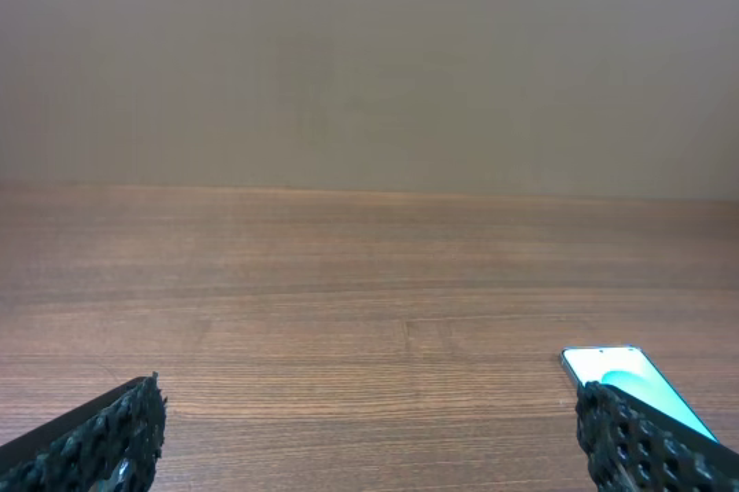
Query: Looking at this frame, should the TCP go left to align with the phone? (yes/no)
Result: no
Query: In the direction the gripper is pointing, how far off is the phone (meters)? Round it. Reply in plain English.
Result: Measured along the approach axis, the fingertips are short of the phone by 0.20 m.
